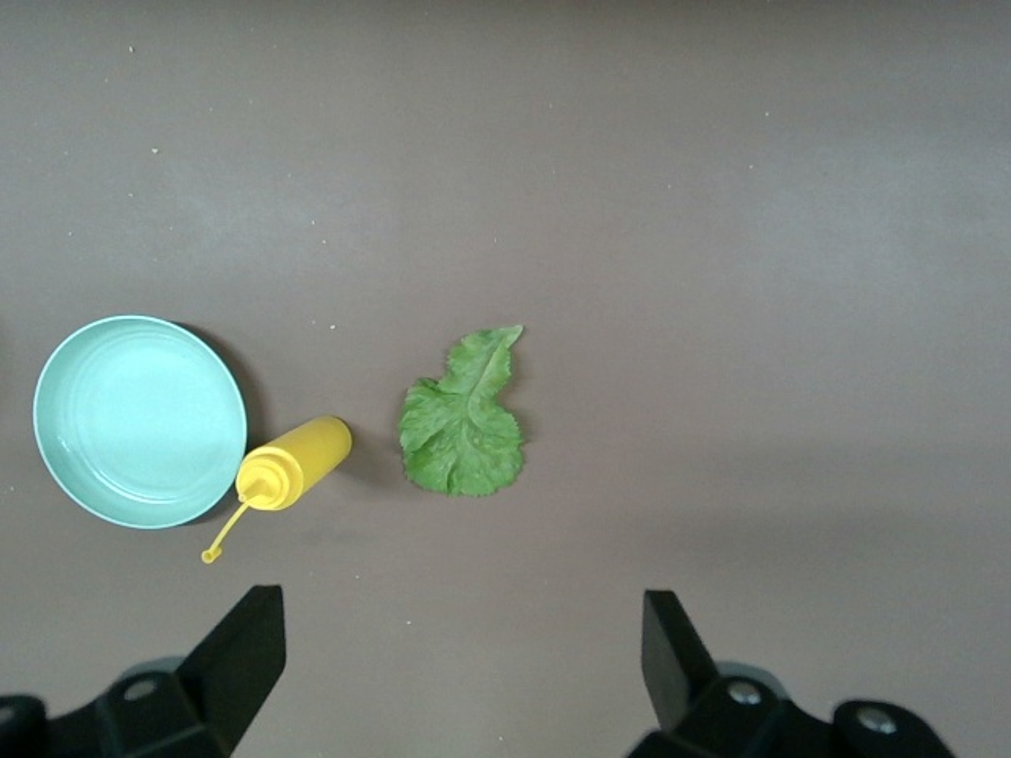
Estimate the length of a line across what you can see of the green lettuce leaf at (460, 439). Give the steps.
Real span ≈ 14.4 cm
Edges: (459, 341), (461, 495)
Span in the image = sqrt((461 - 459)^2 + (495 - 341)^2) = 154 px
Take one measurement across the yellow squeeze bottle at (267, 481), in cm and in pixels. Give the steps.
Real span ≈ 4.6 cm
Edges: (248, 454), (285, 507)
Span in the image = sqrt((285 - 248)^2 + (507 - 454)^2) = 65 px
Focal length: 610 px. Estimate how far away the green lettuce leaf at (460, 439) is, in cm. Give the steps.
Distance from the camera = focal length * real span / span in the image = 610 * 14.4 / 154 = 57.0 cm
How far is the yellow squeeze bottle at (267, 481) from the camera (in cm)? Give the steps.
Distance from the camera = focal length * real span / span in the image = 610 * 4.6 / 65 = 43.2 cm
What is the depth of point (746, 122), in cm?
52.6
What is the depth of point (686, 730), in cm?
9.4
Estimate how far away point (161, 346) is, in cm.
56.1
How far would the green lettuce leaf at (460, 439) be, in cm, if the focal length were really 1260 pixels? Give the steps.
Distance from the camera = focal length * real span / span in the image = 1260 * 14.4 / 154 = 117.8 cm
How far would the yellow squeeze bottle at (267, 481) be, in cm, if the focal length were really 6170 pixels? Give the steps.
Distance from the camera = focal length * real span / span in the image = 6170 * 4.6 / 65 = 436.6 cm
